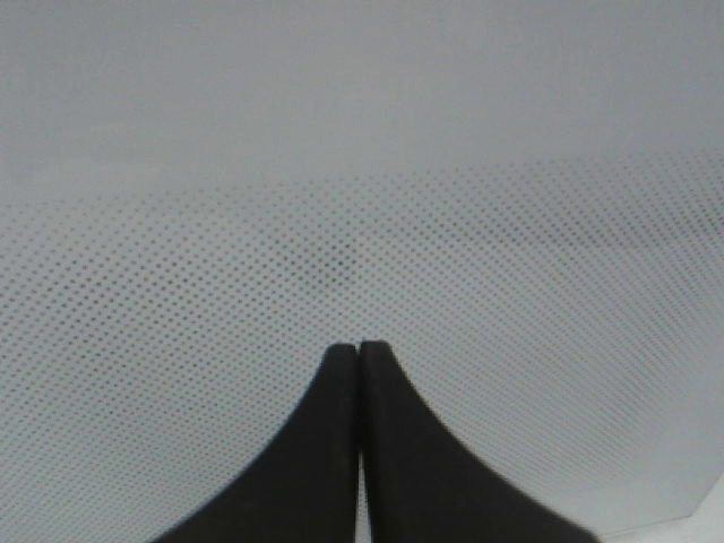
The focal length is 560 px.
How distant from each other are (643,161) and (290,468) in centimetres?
33.8

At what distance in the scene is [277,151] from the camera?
0.304m

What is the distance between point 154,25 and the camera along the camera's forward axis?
266 millimetres

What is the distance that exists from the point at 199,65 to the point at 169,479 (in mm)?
272

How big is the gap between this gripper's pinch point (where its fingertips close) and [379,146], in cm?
21.2

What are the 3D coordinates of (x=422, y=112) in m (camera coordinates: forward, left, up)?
(0.309, -0.035, 0.074)

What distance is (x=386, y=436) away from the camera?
8.2cm

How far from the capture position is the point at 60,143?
283 mm

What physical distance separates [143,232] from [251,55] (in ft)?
0.371

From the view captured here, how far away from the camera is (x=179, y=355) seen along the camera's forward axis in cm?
33.9

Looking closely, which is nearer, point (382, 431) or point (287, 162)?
point (382, 431)

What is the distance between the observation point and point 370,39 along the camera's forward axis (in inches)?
11.33

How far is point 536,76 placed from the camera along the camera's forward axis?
0.312m

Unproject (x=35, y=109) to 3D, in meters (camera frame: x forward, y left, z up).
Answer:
(0.274, 0.158, 0.067)

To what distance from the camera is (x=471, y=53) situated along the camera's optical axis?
30.0 centimetres

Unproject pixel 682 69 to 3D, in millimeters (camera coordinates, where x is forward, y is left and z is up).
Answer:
(324, -186, 102)

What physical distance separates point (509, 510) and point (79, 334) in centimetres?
31.7

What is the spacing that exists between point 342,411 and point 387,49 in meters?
0.240

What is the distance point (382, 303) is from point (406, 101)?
12.5cm

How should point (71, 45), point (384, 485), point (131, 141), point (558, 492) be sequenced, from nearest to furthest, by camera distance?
point (384, 485) < point (71, 45) < point (131, 141) < point (558, 492)

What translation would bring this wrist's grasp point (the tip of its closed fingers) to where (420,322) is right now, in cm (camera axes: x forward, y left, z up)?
(24.3, -3.9, -1.8)

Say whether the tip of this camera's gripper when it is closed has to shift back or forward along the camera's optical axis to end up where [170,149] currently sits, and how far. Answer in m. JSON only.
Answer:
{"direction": "forward", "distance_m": 0.173}

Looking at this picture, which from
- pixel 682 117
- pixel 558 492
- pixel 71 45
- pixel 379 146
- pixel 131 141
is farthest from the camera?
pixel 558 492

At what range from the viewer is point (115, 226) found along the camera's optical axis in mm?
305

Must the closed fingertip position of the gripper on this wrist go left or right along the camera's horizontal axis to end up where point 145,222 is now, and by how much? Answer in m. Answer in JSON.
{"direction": "left", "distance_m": 0.118}

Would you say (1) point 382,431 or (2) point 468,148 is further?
(2) point 468,148

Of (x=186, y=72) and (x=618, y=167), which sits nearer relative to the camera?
(x=186, y=72)
